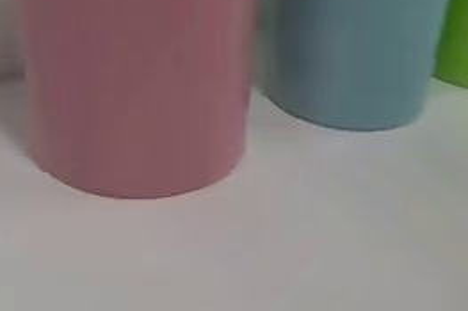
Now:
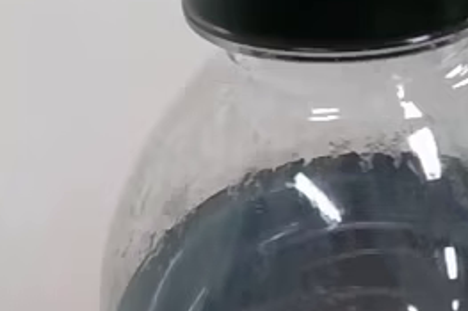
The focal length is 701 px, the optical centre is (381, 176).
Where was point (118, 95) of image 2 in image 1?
out of view
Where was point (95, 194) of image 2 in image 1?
out of view
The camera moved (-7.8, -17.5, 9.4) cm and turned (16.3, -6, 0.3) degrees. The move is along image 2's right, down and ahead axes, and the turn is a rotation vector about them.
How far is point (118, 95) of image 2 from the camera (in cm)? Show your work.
Match in image 1: out of view, so can't triangulate
Estimated depth ≈ 41.7 cm
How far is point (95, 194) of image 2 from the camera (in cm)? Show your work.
Match in image 1: out of view, so can't triangulate
Estimated depth ≈ 42.5 cm
